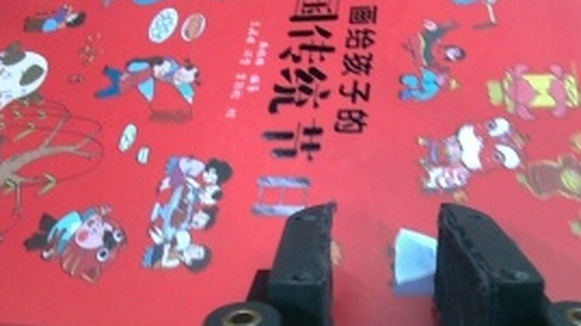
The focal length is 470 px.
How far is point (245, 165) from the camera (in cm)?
13.5
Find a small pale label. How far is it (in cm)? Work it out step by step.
Position in the image: (415, 260)
Edges: (414, 232), (414, 292)
Size in pixels = 292 − 232 = 60 px
Physical size ≈ 1.5 cm
Distance from the camera = focal length × physical size ÷ size in pixels = 470 × 1.5 ÷ 60 = 11.8 cm
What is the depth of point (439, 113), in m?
0.136
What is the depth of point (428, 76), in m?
0.142
